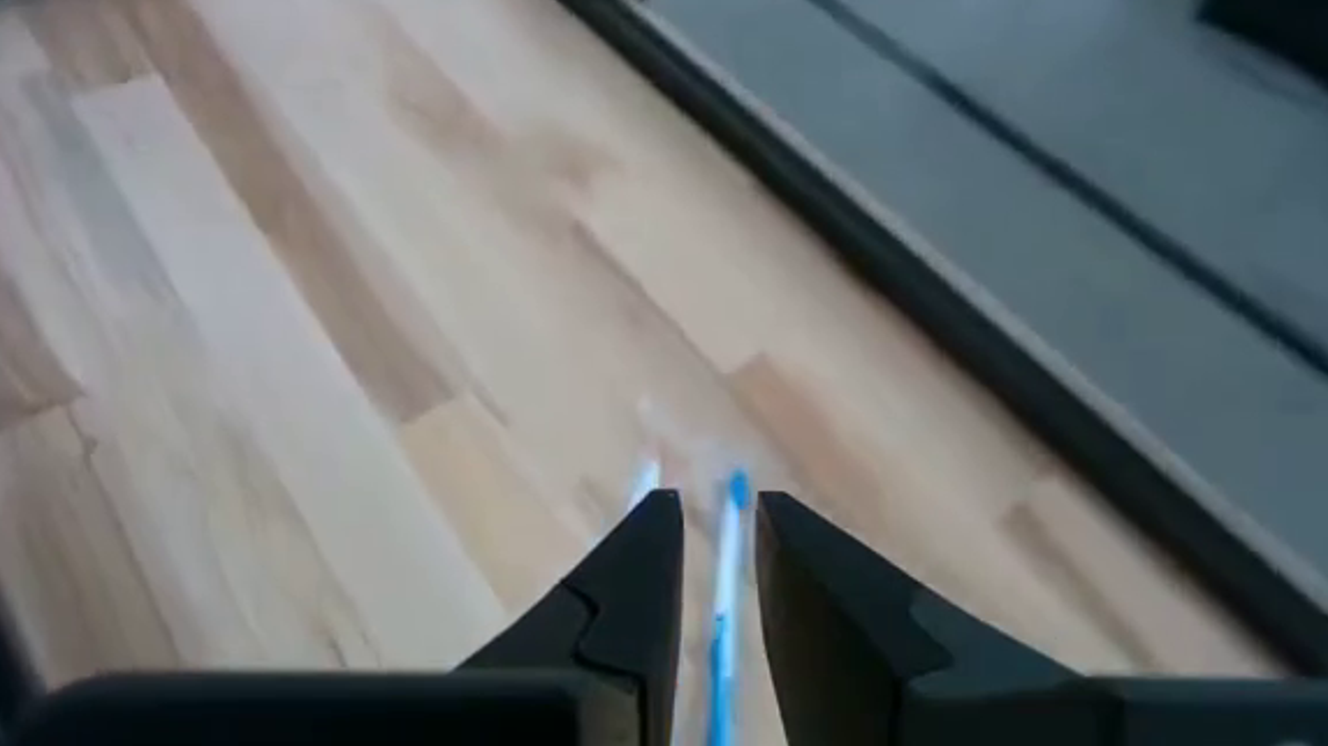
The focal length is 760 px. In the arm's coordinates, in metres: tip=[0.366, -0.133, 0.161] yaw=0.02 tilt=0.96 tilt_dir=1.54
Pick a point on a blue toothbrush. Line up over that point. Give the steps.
Blue toothbrush: at (721, 622)
Spot straight below the gripper: (641, 737)
Offset right in the picture ≈ 0.030 m
Offset up in the picture ≈ 0.039 m
Picture right, in the arm's axes = (cos(yaw), sin(yaw)) = (cos(0.02), sin(0.02)) = (1.000, 0.020)
Picture up, in the arm's axes = (-sin(yaw), cos(yaw)) = (-0.020, 1.000)
Move = offset right * picture right + offset up * picture up = 0.030 * (1.000, 0.020) + 0.039 * (-0.020, 1.000) = (0.029, 0.040) m
New position = tip + move = (0.366, -0.133) + (0.029, 0.040) = (0.395, -0.093) m
Distance to move = sqrt(0.029^2 + 0.040^2) = 0.049 m
Lined up before moving (within 0.02 m)? 0.049 >= 0.02, so no
